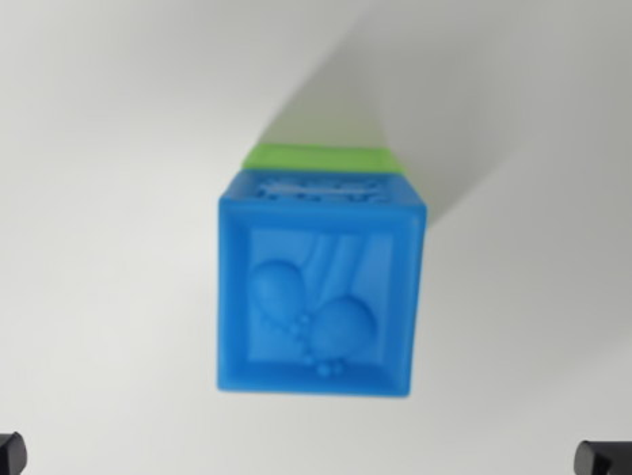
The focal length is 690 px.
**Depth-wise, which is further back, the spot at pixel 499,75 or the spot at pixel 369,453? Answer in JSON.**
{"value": "spot at pixel 369,453"}

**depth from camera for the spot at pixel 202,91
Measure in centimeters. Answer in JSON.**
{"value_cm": 27.0}

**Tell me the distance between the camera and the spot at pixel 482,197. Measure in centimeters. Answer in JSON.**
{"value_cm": 27.9}

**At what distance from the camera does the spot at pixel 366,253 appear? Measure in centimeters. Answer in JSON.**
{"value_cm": 18.0}

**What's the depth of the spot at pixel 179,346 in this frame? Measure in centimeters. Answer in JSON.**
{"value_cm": 29.8}

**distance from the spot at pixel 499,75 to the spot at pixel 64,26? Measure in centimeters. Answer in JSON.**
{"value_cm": 16.5}

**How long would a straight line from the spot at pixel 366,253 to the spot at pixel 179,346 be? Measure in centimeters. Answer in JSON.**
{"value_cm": 14.5}

